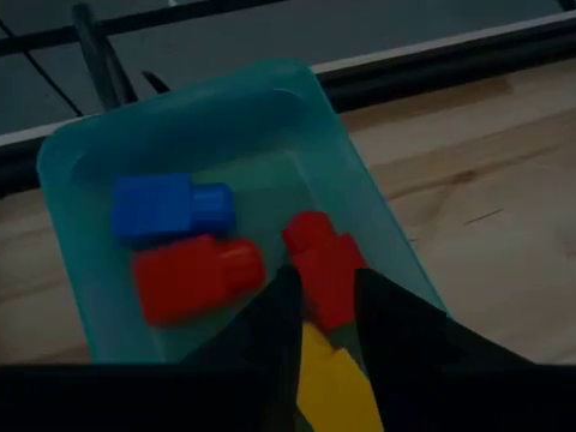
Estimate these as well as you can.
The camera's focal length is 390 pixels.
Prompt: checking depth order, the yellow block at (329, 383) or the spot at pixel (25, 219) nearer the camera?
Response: yellow block at (329, 383)

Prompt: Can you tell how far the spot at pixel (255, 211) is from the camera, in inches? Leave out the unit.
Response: 8.9

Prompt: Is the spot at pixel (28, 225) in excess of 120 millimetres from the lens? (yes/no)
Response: Yes.

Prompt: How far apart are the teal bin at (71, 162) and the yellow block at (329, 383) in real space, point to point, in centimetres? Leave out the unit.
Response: 15.0

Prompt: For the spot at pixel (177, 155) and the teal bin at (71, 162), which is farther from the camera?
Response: spot at pixel (177, 155)

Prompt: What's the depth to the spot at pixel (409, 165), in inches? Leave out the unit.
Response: 9.5

